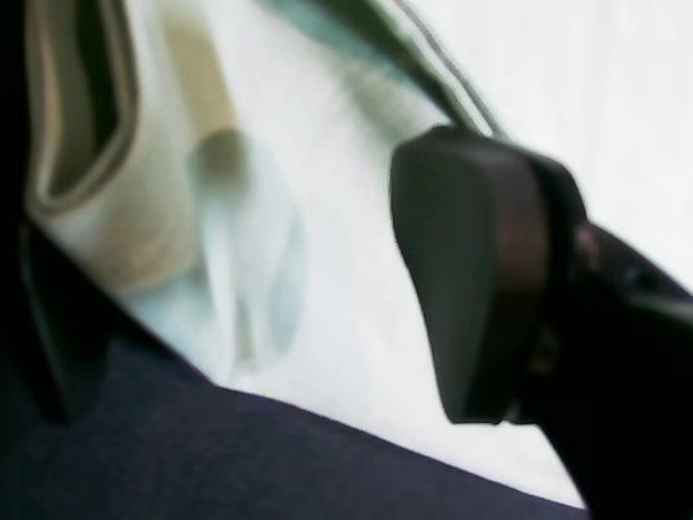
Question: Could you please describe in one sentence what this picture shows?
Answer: A close-up, slightly blurry view shows a white cloth with pale green, blue and tan patches lying on a dark surface, with black gripper fingers in front of it.

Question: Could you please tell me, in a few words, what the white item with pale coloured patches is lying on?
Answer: On a dark navy surface

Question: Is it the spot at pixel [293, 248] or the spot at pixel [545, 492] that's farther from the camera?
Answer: spot at pixel [545, 492]

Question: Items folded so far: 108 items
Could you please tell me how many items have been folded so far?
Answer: 108 items

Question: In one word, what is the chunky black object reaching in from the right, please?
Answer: Gripper

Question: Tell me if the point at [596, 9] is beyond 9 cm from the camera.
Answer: Yes

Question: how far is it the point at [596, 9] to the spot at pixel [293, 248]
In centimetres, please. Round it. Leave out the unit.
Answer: 15

